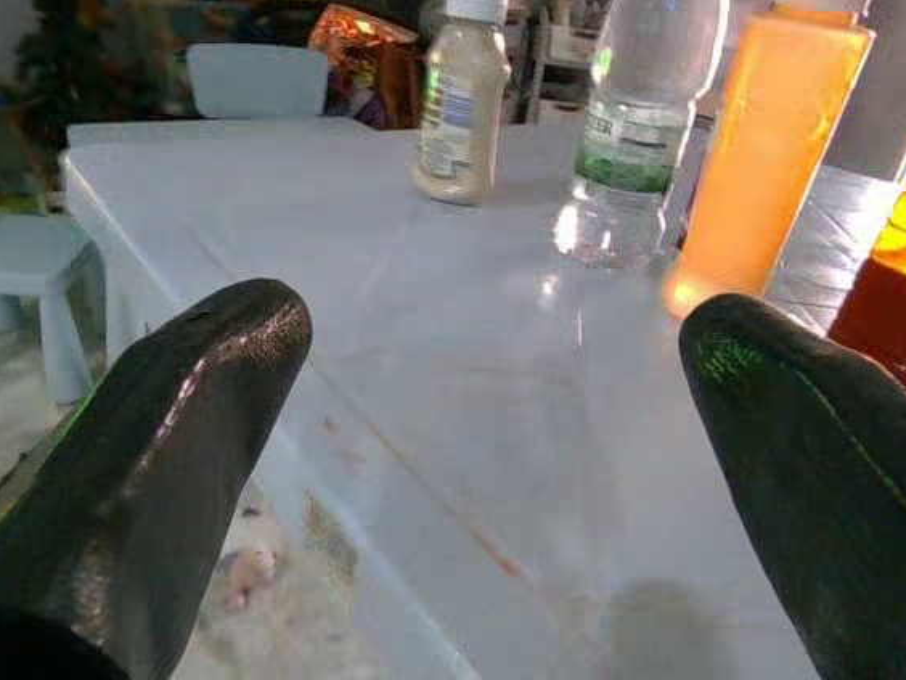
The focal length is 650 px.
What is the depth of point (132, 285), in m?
0.324
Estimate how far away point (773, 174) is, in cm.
29.2
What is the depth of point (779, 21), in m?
0.269
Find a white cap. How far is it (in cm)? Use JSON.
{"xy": [474, 4], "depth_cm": 39.4}
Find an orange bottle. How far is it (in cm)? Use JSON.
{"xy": [800, 60], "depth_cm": 27.0}
